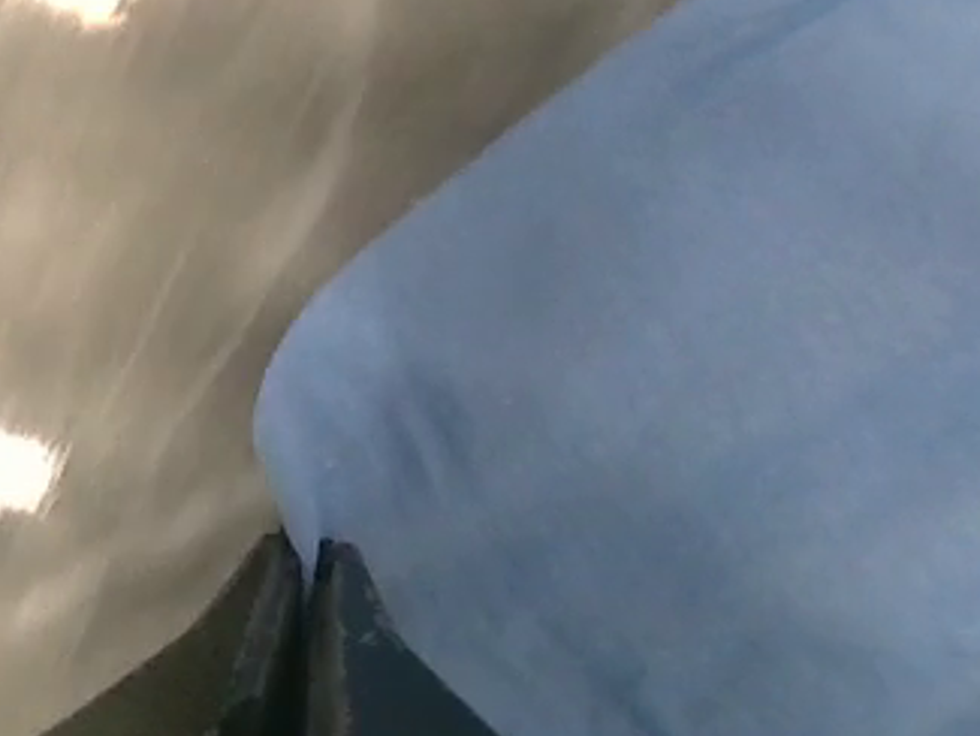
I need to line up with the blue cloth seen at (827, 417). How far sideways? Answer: Roughly 6.6 centimeters to the right for the blue cloth seen at (827, 417).
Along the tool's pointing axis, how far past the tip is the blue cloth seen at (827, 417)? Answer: It's 1.6 centimeters.
